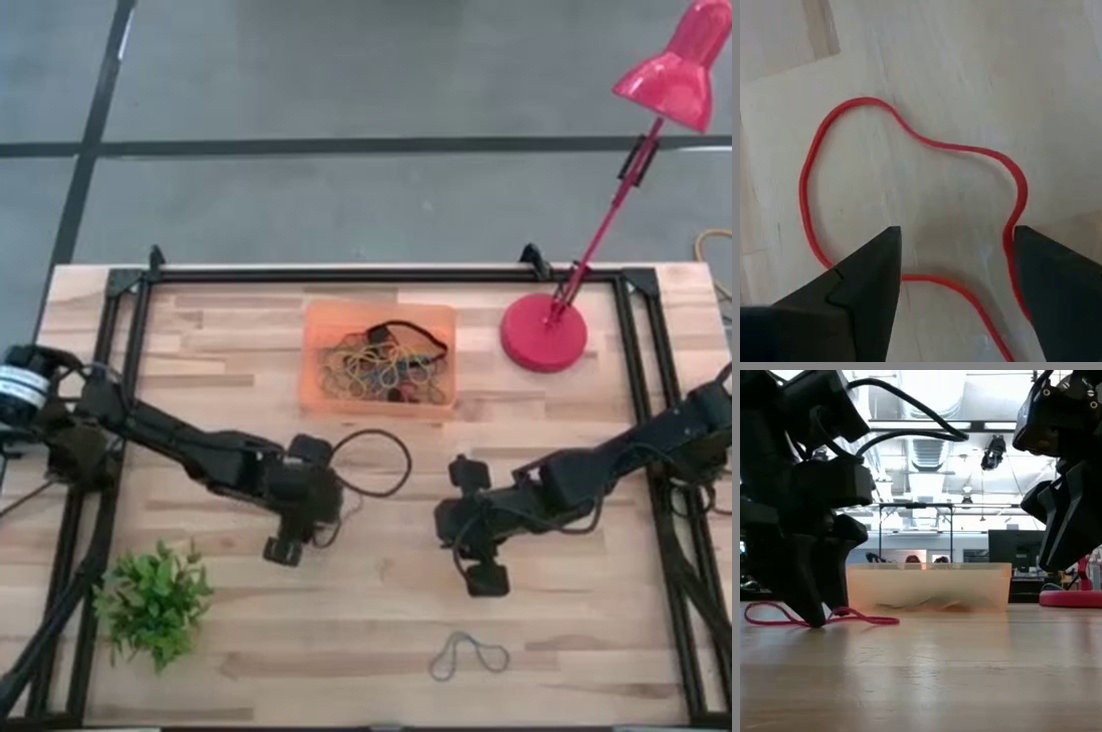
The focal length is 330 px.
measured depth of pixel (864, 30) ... 12.6 centimeters
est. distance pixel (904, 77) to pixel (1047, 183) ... 6.5 centimeters
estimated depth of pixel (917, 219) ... 12.0 centimeters
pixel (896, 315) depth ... 12.1 centimeters
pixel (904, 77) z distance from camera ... 12.3 centimeters
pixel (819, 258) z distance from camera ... 12.4 centimeters
